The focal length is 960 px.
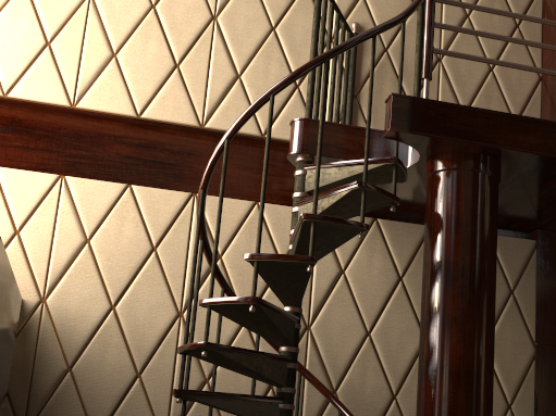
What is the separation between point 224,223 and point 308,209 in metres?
0.70

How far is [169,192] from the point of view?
4667mm

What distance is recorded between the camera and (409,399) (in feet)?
15.2

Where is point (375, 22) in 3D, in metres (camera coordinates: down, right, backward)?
(-0.99, 0.52, -5.12)

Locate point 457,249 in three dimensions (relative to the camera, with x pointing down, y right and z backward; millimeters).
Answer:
(168, 728, -3867)

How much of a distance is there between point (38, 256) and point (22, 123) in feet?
2.23

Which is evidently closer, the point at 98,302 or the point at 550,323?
the point at 98,302

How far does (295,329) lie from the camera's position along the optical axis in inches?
158

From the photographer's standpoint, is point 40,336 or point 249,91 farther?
point 249,91

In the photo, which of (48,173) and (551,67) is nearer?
(48,173)

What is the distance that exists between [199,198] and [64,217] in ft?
2.57

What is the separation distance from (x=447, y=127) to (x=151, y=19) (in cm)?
176

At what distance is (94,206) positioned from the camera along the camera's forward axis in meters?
4.58

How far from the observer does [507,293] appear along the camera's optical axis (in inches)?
191

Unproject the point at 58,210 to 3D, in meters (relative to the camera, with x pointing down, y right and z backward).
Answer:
(0.01, -1.00, -4.56)

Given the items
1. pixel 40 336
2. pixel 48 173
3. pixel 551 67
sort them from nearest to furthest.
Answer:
pixel 40 336 → pixel 48 173 → pixel 551 67

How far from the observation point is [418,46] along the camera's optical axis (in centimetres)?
444

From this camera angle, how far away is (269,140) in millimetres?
3848

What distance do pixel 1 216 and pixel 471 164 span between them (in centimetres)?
211

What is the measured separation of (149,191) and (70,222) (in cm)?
39

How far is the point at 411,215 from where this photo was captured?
495cm

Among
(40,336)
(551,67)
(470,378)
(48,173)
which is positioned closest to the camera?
(470,378)

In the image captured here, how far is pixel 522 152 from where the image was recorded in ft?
12.8
